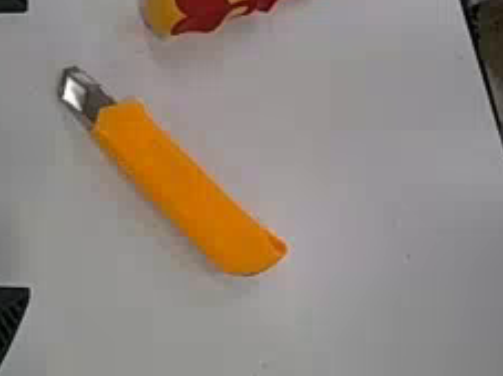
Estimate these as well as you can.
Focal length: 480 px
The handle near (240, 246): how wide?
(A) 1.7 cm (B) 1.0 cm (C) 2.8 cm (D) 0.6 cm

(C)

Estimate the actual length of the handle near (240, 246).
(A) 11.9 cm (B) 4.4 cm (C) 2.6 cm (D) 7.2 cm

(A)

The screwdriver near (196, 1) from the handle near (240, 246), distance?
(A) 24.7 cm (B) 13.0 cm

(B)

